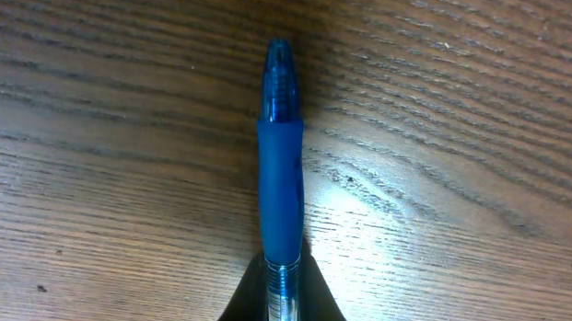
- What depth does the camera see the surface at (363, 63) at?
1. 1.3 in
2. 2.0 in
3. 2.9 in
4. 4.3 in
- 3
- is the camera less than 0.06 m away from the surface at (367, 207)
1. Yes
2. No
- 2
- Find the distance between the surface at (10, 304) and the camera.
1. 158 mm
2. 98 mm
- 2
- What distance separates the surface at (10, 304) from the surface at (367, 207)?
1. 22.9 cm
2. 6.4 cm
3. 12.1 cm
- 3
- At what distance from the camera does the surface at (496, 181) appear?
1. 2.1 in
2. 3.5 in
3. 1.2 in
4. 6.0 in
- 2
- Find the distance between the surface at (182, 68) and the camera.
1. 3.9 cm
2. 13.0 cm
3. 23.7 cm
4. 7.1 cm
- 4
